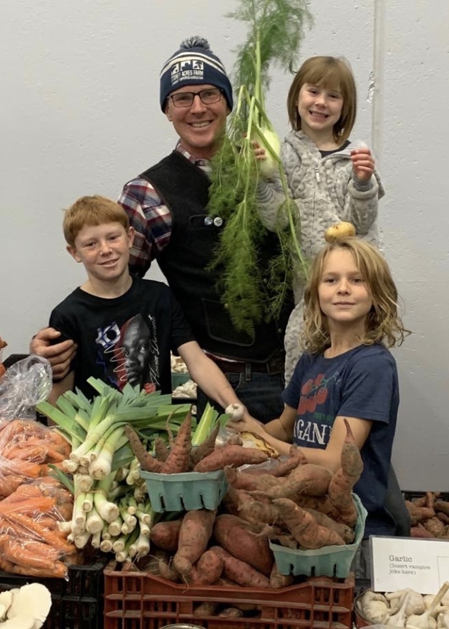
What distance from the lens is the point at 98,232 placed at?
1.95 m

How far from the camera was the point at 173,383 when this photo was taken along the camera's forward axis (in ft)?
9.14

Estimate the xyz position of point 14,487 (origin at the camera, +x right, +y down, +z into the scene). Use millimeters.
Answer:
(-435, 358, 1422)

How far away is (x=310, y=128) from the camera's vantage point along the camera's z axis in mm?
1982

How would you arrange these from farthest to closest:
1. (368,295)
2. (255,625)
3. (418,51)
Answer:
(418,51) > (368,295) > (255,625)

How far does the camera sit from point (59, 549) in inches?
48.8

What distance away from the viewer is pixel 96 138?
10.6ft

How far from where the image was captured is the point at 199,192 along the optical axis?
2125 millimetres

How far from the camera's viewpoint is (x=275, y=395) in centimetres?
221

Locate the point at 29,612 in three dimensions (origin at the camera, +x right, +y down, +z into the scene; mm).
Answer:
(-319, 487, 1122)

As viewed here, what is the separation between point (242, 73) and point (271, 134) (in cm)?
23

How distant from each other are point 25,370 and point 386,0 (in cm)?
228

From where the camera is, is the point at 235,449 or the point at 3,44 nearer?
the point at 235,449

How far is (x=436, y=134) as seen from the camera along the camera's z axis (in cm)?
307

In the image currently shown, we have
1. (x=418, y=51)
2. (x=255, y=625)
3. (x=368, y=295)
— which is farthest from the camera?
(x=418, y=51)

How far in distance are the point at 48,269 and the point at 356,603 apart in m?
2.54

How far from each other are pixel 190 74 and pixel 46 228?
5.02ft

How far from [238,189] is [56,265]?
1630 millimetres

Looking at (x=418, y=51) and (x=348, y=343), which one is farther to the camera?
(x=418, y=51)

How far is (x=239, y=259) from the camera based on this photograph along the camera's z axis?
6.47ft

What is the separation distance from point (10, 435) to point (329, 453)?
0.72 metres

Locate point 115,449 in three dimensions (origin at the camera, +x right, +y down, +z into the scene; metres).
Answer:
(-0.22, 0.27, 1.39)

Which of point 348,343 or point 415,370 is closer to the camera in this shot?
point 348,343
